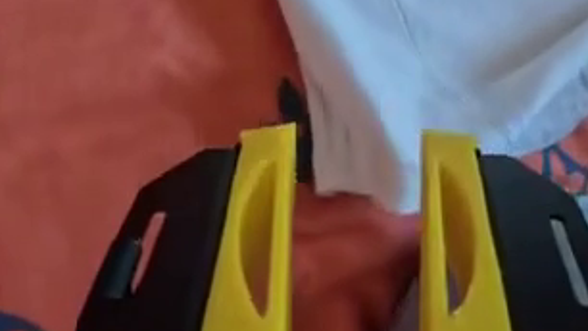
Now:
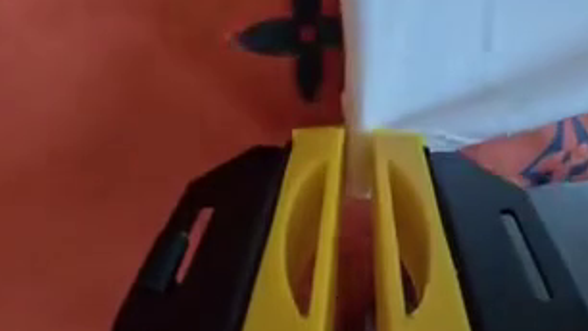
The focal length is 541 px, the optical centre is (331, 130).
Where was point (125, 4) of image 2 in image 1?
[155, 135]
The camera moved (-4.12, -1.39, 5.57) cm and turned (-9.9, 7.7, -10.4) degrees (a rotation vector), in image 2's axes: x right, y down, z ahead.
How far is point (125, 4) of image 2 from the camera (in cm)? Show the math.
Same point in image 1: (155, 135)
Lens distortion: too large to triangulate
Depth ~ 18.8 cm
